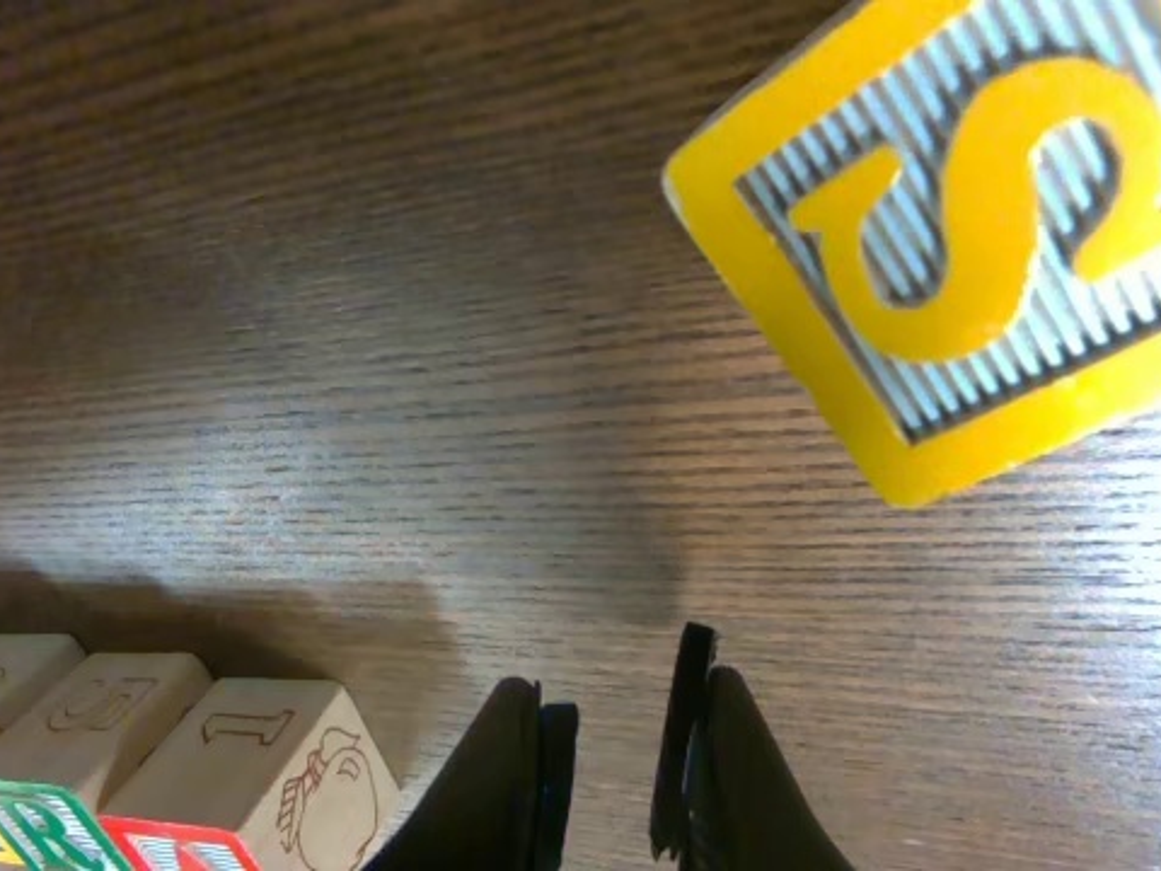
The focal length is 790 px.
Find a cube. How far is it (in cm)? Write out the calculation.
Location: (264, 787)
Opposite edges: (136, 774), (390, 774)
Span in pixels = 390 − 136 = 254 px
True span ≈ 4.2 cm
Distance from the camera = focal length × true span ÷ span in pixels = 790 × 4.2 ÷ 254 = 13.1 cm
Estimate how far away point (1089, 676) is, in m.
0.095
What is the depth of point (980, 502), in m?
0.088
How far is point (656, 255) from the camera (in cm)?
8.5
